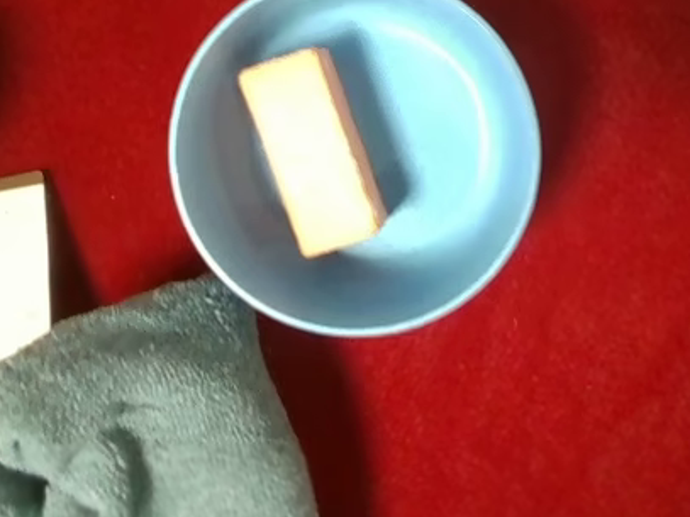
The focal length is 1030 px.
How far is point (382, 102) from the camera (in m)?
0.37
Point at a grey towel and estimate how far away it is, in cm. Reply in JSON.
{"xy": [150, 480], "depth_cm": 32.0}
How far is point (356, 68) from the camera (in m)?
0.37
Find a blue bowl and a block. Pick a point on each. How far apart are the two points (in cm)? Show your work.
Blue bowl: at (439, 97), depth ≈ 36.6 cm
Block: at (295, 99), depth ≈ 33.6 cm
Offset in the image plane ≈ 4.9 cm
Depth offset = 36.6 - 33.6 = 3.0 cm
Total distance = sqrt(offset in the image plane^2 + depth offset^2) = sqrt(4.9^2 + 3.0^2) = 5.7 cm
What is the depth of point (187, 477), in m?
0.32
